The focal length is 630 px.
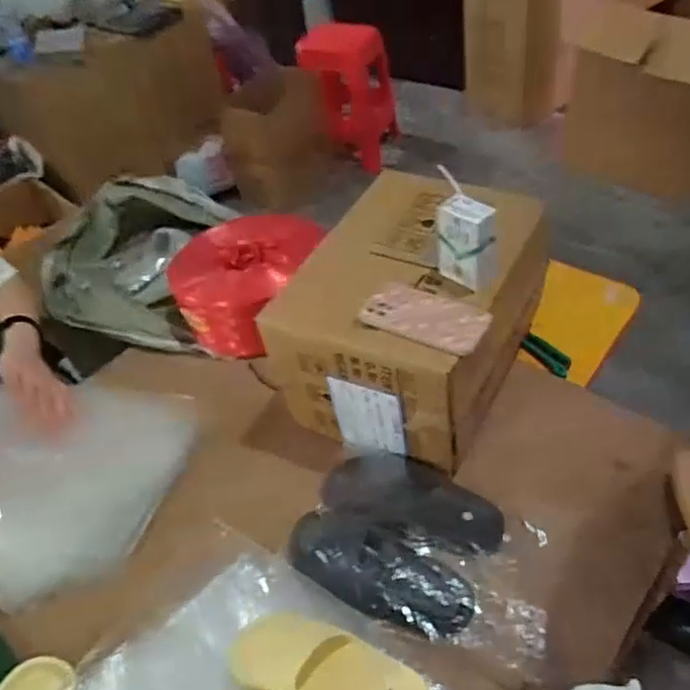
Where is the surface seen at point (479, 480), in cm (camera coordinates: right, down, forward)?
(22.9, 23.0, 102.6)

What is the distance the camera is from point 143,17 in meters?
2.29

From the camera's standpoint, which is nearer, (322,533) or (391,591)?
(391,591)

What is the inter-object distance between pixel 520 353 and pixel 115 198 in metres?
0.88

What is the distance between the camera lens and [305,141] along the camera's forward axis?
7.738 feet

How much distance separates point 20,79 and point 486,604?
6.843 ft

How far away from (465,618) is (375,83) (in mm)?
2026

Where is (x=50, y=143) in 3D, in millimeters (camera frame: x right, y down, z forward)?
(-901, -613, 2207)

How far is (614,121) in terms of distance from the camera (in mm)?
1694

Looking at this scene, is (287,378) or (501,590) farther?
(287,378)

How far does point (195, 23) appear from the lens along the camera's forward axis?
2.23 m

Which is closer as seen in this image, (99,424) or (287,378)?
(287,378)

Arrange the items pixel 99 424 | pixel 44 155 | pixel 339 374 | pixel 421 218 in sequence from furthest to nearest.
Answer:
pixel 44 155
pixel 99 424
pixel 421 218
pixel 339 374

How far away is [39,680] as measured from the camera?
2.396ft

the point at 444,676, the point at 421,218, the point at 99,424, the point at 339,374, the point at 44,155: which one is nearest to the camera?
the point at 444,676

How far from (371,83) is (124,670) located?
207.1cm

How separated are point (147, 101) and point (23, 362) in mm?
1424

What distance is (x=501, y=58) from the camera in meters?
2.35

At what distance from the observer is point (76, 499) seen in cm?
103.2

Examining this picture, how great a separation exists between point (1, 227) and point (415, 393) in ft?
5.84

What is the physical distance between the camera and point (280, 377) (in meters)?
0.91

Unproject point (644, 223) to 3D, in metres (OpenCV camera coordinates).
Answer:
(0.879, -0.352, 1.803)

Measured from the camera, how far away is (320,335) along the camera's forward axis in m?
0.81
